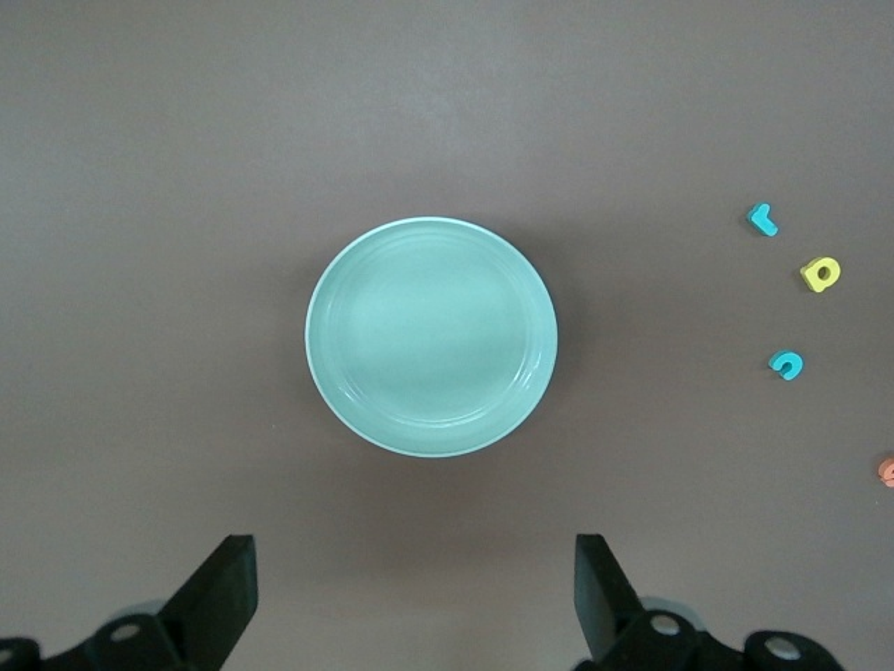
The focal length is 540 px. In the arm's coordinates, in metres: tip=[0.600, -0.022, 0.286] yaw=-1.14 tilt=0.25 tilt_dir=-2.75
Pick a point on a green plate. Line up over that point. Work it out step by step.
Green plate: at (429, 334)
Where the gripper would land: (440, 302)
Gap right in the picture ≈ -0.010 m
Gap up in the picture ≈ -0.026 m
Picture right, in the arm's axes = (cos(yaw), sin(yaw)) = (cos(-1.14), sin(-1.14)) = (0.418, -0.909)
Picture up, in the arm's axes = (-sin(yaw), cos(yaw)) = (0.909, 0.418)
Move = gap right × picture right + gap up × picture up = -0.010 × (0.418, -0.909) + (-0.026) × (0.909, 0.418) = (-0.028, -0.002) m
Goal = tip + move = (0.600, -0.022) + (-0.028, -0.002) = (0.572, -0.024) m
Length of the move = √((-0.028)² + (-0.002)²) = 0.028 m
Lined up before moving (within 0.02 m)? 0.028 ≥ 0.02, so no
